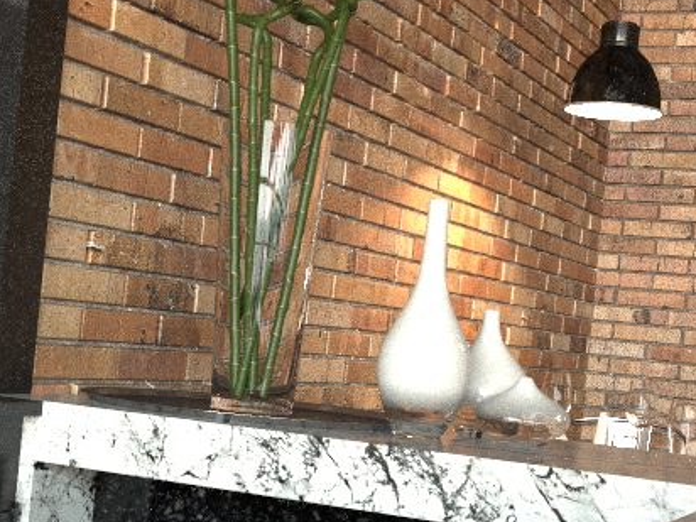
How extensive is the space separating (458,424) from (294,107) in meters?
1.18

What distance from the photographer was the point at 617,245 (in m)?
6.35

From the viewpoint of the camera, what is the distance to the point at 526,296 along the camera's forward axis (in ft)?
17.8

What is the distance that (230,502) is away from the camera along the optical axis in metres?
2.53

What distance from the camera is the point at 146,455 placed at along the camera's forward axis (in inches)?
93.2

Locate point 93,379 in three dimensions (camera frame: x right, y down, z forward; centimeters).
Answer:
(-48, 22, 282)

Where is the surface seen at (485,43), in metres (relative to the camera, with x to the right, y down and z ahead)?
(0.43, -0.69, 4.82)

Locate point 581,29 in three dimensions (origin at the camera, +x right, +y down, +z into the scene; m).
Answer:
(0.90, -0.89, 5.86)

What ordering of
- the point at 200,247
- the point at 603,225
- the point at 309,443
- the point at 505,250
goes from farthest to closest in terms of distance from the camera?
the point at 603,225, the point at 505,250, the point at 200,247, the point at 309,443

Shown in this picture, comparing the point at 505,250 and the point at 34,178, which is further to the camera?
the point at 505,250

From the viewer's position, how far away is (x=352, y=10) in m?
2.59

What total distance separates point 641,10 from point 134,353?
4001 mm

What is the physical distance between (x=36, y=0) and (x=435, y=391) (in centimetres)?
94

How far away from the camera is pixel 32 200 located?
2.57 m

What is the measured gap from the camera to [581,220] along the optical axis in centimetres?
609

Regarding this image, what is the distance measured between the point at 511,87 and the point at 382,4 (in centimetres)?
119

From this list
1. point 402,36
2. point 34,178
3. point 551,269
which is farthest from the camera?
point 551,269

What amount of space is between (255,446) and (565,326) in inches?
149

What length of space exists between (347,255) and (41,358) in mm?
1372

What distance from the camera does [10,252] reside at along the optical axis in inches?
99.3

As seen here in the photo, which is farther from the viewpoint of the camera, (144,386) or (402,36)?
(402,36)

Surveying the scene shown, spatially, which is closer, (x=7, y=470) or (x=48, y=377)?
(x=7, y=470)

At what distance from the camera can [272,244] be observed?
8.65 feet
